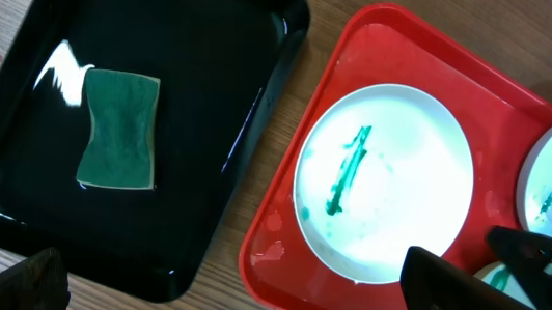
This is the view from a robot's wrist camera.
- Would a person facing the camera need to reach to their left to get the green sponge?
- no
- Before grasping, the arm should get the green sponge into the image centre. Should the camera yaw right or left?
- left
